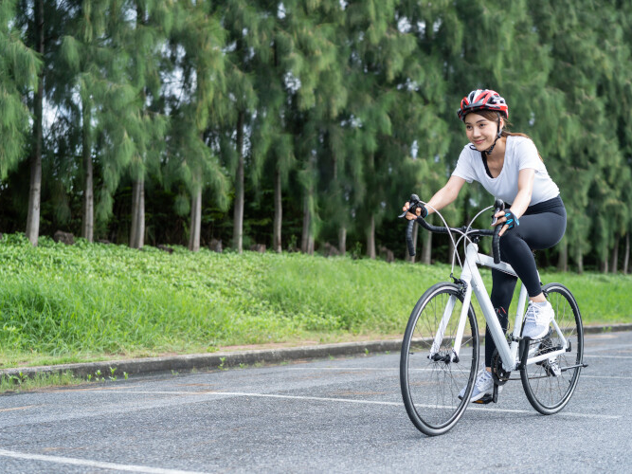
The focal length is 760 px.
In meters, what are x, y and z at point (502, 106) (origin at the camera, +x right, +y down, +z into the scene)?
(1.21, -0.85, 4.95)

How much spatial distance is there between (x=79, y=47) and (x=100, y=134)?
6.25 feet

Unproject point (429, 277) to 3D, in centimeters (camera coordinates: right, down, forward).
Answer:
(321, 114, 2149)

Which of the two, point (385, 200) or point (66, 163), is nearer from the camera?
point (66, 163)

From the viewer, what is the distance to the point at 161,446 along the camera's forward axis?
14.7 ft

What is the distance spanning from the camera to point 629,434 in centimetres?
480

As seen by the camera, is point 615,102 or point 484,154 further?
point 615,102

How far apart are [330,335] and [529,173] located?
24.4 feet

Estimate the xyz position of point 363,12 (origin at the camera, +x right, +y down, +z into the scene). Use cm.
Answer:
(142, -671, 2280)

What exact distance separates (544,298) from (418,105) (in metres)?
19.5

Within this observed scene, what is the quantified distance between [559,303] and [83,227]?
14.2 m

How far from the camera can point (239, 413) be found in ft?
18.3

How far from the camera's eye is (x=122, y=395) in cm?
668

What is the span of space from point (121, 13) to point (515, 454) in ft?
48.8

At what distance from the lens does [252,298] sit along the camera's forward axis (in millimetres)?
14199

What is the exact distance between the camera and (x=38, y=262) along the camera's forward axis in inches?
546

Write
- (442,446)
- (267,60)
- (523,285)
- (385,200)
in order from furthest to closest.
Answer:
(385,200)
(267,60)
(523,285)
(442,446)

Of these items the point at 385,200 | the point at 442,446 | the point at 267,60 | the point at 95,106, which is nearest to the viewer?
the point at 442,446

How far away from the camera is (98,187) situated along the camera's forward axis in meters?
19.4

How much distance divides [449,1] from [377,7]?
3.81m

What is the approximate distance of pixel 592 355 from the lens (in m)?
10.3

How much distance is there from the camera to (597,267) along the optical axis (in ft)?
131

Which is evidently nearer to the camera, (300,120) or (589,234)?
(300,120)
